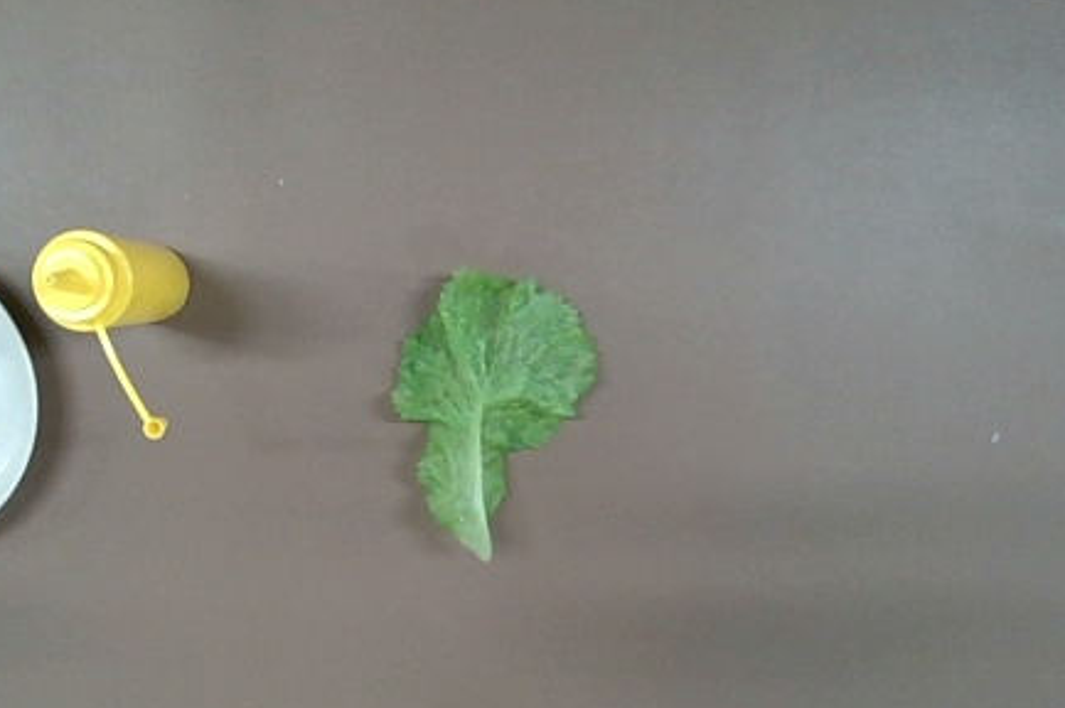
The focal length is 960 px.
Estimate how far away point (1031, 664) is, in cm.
62.8
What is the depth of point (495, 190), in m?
0.58
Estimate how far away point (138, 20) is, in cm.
56.5
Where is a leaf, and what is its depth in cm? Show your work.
Pixel: (495, 372)
Edge pixels: (423, 488), (544, 288)
Apparent size = √((544 − 423)² + (488 − 288)²) = 234 px
Physical size ≈ 14.3 cm
Distance = focal length × physical size / apparent size = 960 × 14.3 / 234 = 58.7 cm
